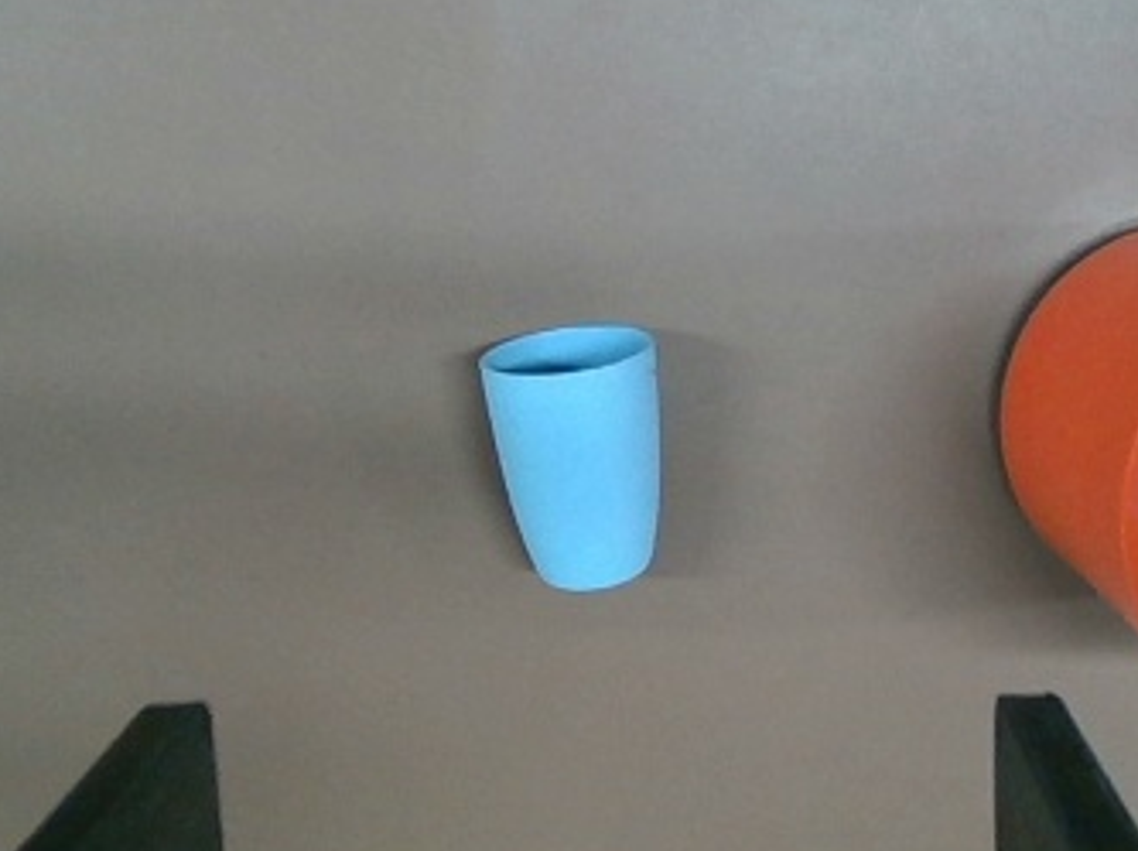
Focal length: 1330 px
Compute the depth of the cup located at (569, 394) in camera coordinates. That's 562 mm.
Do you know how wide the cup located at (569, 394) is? Around 69 mm across.
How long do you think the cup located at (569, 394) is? Approximately 117 mm.
